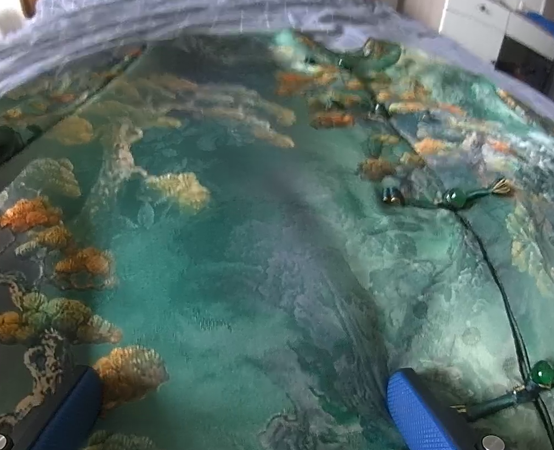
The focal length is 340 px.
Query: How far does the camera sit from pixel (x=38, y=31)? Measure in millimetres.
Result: Somewhere near 637mm.
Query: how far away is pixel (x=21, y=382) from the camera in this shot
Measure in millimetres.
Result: 74mm.
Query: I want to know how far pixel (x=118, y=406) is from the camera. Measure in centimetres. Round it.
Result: The depth is 8cm.
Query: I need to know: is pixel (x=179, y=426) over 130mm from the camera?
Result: No.
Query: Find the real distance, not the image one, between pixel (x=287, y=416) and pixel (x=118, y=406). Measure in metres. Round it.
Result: Roughly 0.05m.
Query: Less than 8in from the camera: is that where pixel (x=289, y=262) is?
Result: Yes.
